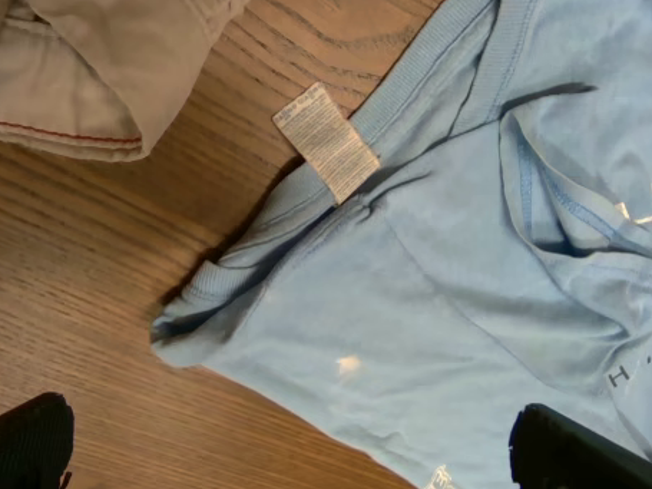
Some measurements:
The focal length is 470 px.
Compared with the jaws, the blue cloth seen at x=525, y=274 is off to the right.
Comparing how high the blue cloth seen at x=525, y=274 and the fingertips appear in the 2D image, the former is higher.
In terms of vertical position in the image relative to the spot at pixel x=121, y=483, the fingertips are further up.
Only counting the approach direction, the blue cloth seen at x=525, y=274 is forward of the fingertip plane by 152 millimeters.
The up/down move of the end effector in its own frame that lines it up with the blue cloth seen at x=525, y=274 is 48 millimeters down.
